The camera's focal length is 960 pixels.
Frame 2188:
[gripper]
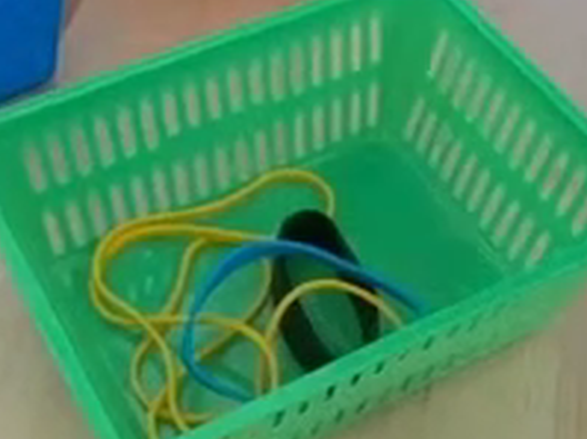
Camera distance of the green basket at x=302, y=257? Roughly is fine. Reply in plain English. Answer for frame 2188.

The green basket at x=302, y=257 sits 0.28 m from the camera.

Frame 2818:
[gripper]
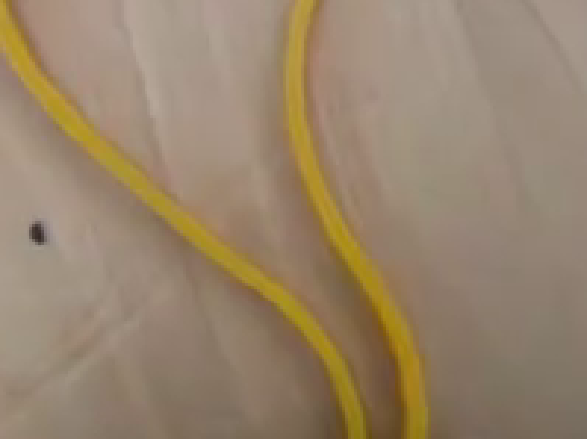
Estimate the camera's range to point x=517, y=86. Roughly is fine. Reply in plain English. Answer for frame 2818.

From the lens, point x=517, y=86 is about 0.09 m away.

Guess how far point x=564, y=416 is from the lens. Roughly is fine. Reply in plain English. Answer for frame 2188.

The z-distance from the camera to point x=564, y=416 is 0.26 m.

